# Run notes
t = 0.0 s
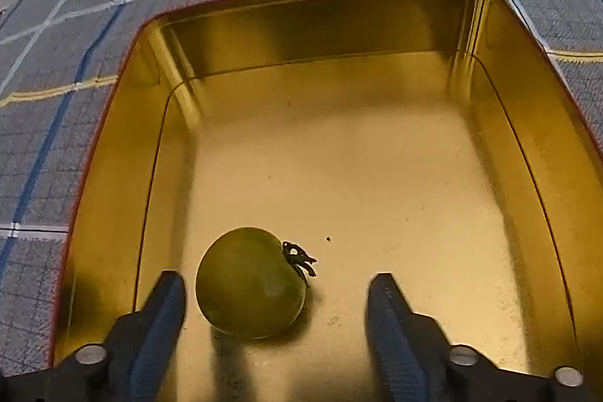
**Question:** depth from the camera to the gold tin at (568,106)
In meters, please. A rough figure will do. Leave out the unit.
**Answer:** 0.11

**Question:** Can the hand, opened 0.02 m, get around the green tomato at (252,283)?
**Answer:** no

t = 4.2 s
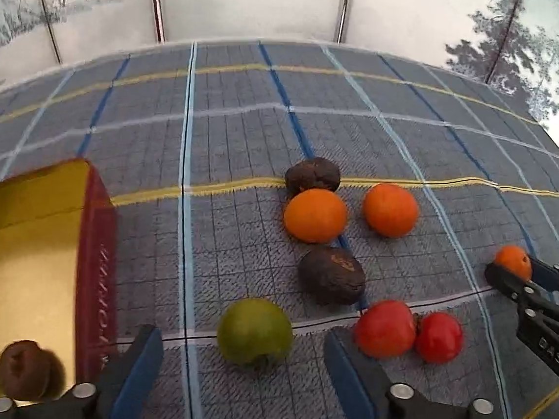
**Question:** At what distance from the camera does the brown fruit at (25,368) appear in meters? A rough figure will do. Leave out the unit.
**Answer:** 0.12

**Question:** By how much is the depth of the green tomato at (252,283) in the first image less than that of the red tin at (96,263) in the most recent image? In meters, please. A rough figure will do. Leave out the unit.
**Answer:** 0.03

